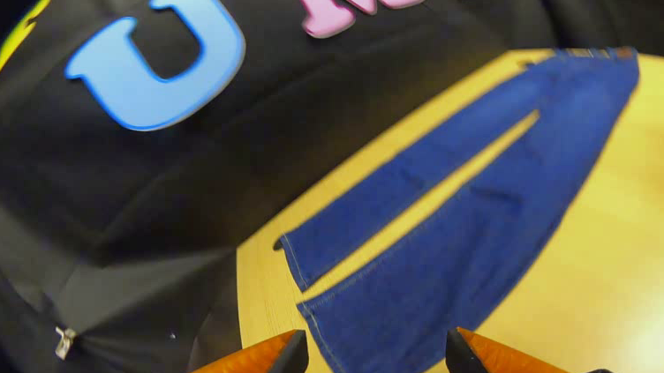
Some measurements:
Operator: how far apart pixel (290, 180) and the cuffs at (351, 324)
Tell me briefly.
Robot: Looks like 0.430 meters.
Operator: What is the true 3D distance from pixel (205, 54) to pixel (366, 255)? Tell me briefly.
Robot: They're about 0.485 meters apart.
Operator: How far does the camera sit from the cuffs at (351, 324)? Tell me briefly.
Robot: I'd say 0.307 meters.
